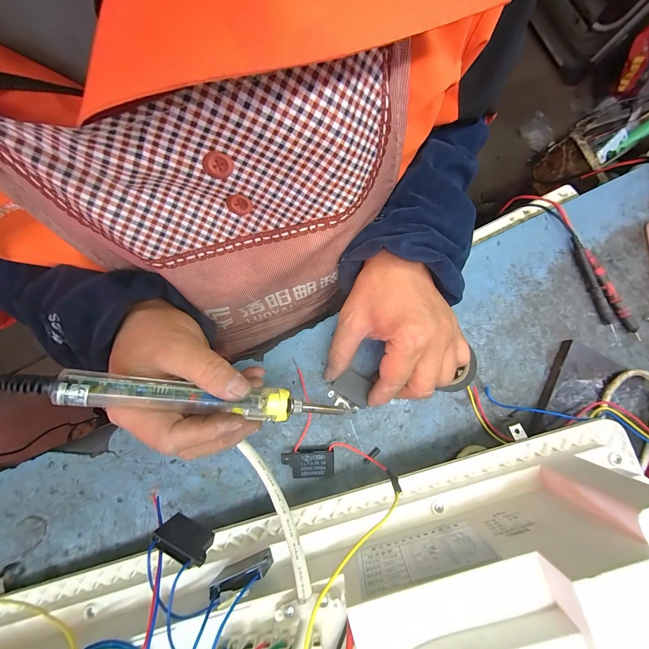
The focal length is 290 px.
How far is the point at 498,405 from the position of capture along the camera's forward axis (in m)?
0.29

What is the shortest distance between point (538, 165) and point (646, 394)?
437 millimetres

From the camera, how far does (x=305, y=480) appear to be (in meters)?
0.27

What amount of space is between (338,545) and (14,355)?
1.50 meters

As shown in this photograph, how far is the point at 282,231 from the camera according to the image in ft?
0.70

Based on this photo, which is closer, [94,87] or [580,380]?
[94,87]

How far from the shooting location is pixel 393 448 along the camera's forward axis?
0.911 ft

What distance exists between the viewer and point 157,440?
18.5 centimetres

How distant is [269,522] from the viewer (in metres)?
0.23

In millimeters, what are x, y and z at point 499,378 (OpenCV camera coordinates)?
(179, 55, 295)

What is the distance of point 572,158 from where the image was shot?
18.71 inches

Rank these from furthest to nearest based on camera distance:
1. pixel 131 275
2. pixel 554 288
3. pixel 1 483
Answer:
pixel 554 288 → pixel 1 483 → pixel 131 275

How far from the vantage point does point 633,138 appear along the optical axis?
0.47 m

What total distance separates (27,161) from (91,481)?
0.26 meters

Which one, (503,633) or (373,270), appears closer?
(503,633)

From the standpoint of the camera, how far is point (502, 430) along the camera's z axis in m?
0.28

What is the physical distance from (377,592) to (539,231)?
377mm

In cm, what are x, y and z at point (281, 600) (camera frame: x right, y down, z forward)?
(-2.8, 17.8, 18.6)

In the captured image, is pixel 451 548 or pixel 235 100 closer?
pixel 235 100

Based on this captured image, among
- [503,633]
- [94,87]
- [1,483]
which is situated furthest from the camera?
[1,483]

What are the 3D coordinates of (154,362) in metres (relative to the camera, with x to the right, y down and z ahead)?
(-0.118, 0.026, 0.200)

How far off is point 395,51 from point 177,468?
34.4 centimetres

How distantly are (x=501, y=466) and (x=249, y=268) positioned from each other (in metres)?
0.26
